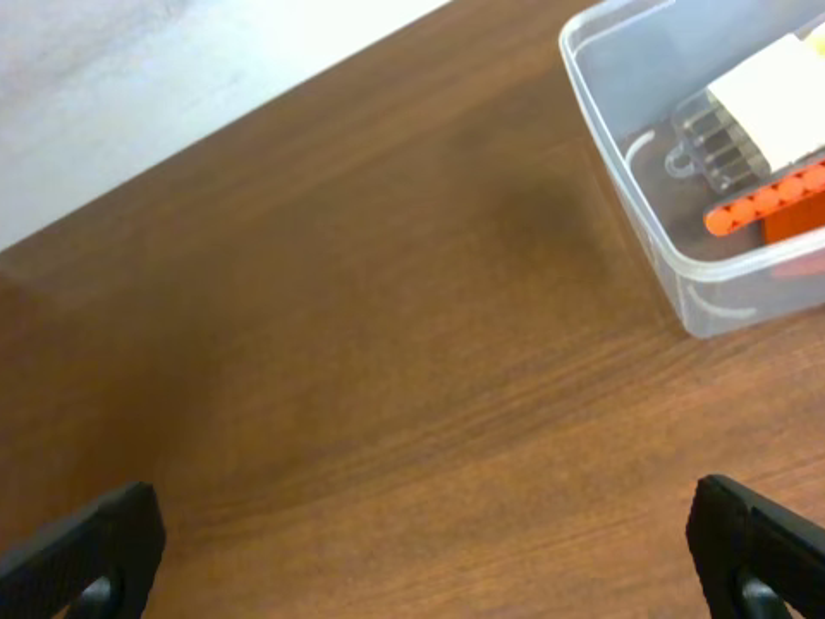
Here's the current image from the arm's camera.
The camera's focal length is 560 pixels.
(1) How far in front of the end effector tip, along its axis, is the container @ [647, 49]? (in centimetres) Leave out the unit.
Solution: 29.9
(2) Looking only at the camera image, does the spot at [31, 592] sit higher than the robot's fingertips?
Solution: no
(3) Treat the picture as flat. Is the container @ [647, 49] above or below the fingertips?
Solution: above
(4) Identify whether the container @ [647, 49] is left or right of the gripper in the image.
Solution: right
